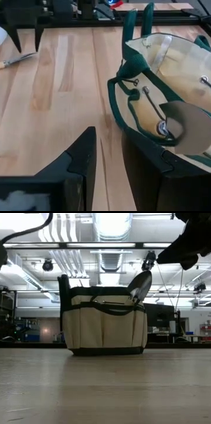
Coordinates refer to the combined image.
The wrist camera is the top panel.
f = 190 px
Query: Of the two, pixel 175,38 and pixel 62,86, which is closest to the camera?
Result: pixel 175,38
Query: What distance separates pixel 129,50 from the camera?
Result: 243 millimeters
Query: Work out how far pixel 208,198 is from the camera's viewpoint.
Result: 42 millimeters
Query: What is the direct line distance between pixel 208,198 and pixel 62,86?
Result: 377 millimeters
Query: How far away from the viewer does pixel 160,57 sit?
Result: 300 millimeters
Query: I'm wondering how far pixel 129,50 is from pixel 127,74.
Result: 32 millimeters
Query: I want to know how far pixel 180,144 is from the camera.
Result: 192 millimeters
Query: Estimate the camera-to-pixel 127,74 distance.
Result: 238 millimeters
